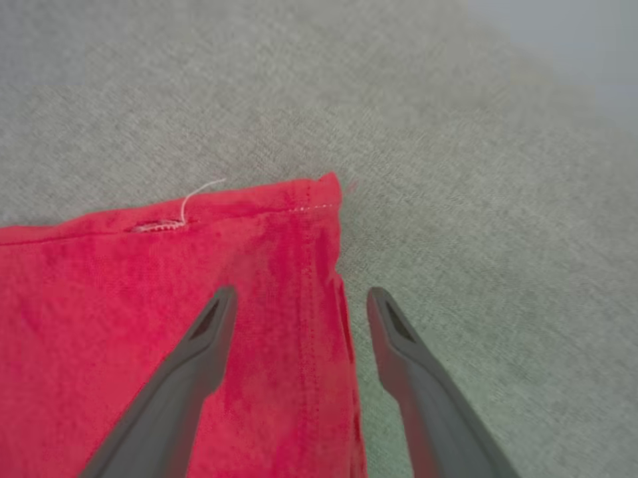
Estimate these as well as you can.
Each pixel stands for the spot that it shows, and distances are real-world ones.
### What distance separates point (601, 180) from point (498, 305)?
8.2 cm

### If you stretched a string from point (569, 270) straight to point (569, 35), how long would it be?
12.4 cm

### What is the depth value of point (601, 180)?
15.6 cm

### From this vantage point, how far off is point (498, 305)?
13.7 cm

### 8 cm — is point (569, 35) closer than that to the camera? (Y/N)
N

